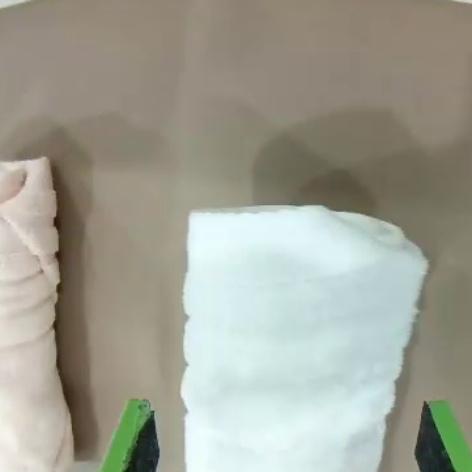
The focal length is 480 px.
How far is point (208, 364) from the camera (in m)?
0.15
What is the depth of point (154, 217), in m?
0.22
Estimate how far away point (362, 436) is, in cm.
16.7
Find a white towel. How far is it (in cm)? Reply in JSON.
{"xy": [294, 368], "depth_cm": 14.9}
